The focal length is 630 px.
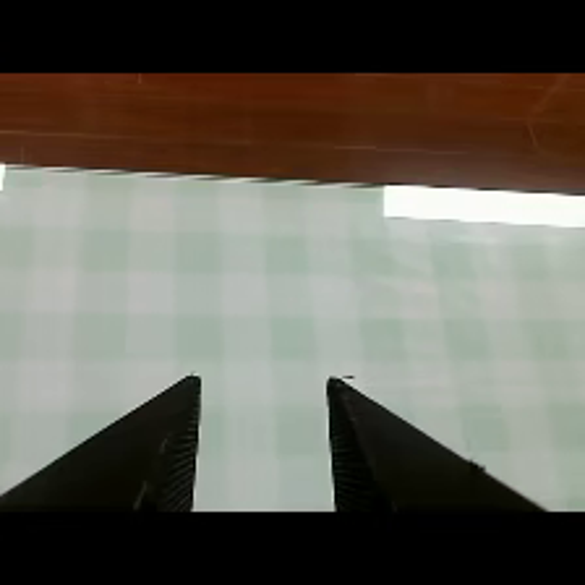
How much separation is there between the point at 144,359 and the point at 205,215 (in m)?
0.142

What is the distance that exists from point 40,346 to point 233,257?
0.172m

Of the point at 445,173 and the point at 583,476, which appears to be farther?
the point at 445,173

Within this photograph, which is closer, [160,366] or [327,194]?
[160,366]

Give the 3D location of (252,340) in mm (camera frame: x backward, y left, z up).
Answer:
(-512, 17, -31)

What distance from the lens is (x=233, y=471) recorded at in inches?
18.37

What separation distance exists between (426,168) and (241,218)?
196 millimetres

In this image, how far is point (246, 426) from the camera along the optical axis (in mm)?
482

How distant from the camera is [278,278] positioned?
0.540 metres

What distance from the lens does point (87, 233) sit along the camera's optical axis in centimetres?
52.9

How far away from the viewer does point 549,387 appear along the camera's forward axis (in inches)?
21.24

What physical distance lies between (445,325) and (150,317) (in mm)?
253

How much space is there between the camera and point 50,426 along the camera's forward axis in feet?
1.506

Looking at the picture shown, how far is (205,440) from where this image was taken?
1.549ft

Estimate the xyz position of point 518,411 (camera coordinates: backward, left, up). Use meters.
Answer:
(-0.525, -0.206, -0.091)

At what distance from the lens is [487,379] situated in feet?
1.747

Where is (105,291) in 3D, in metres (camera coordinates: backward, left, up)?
(-0.510, 0.136, 0.009)

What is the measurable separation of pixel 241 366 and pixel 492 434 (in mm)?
212

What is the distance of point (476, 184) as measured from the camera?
61.7 centimetres

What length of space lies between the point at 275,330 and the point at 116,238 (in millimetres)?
155

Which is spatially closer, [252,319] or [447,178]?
[252,319]
